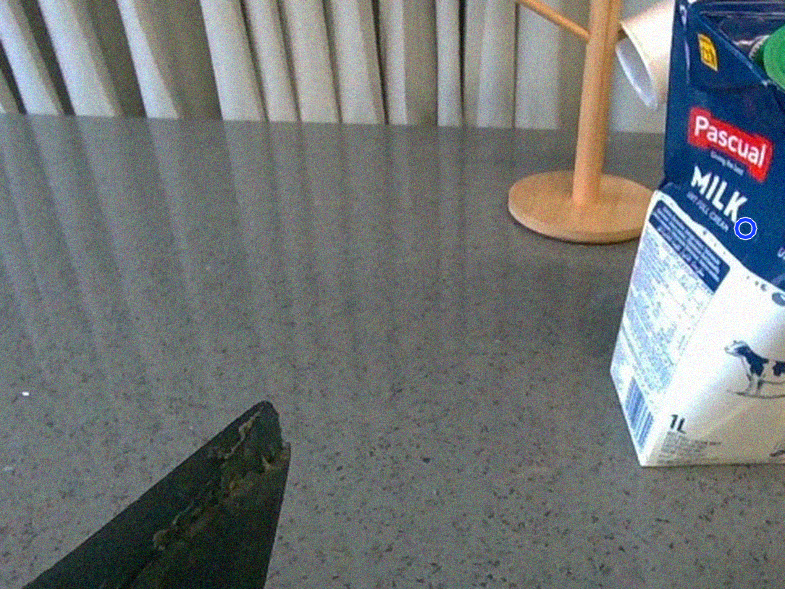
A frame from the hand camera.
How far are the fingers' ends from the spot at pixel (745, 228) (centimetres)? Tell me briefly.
17.0 centimetres from the fingertips.

